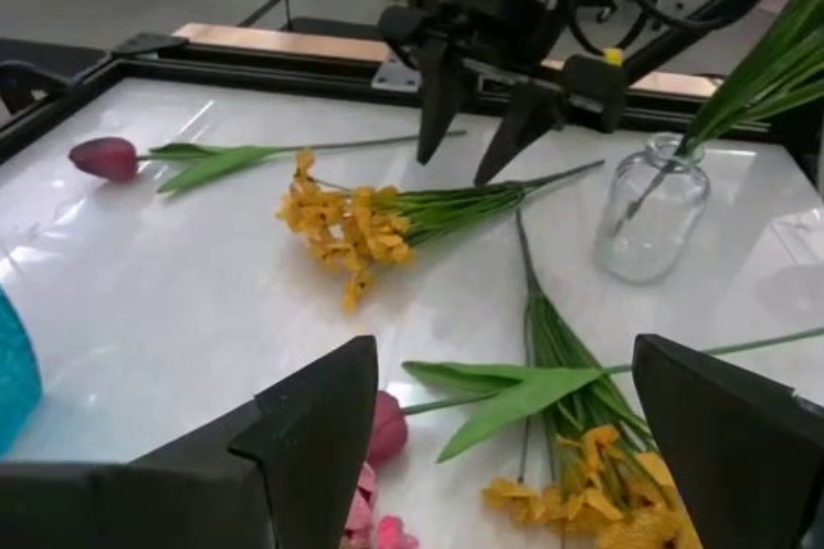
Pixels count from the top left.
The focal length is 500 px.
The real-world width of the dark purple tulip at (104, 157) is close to 1.3 in.
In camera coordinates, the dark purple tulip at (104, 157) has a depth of 15.6 in.
